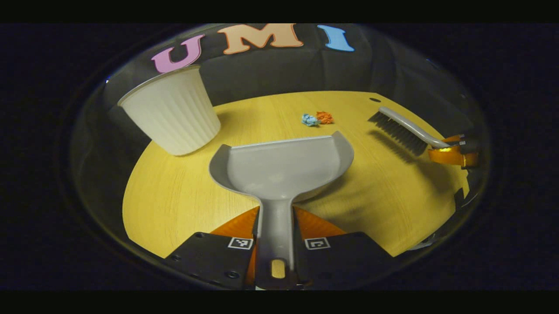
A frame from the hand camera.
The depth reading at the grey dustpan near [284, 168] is 20.9 cm.
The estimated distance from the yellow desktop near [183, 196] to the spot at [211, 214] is 8.5 cm.
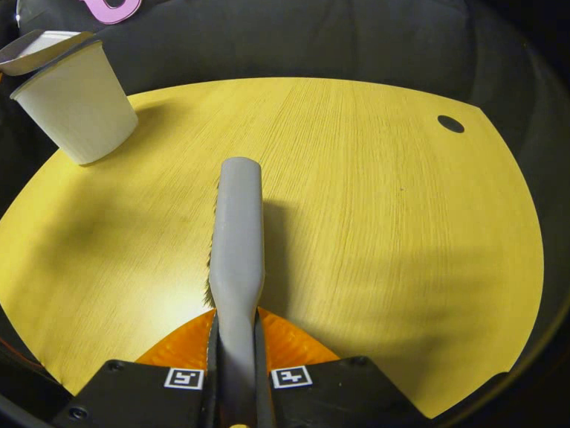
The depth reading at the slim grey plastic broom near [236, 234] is 12.1 cm.
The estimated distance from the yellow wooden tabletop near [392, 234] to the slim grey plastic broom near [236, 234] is 11.9 cm.
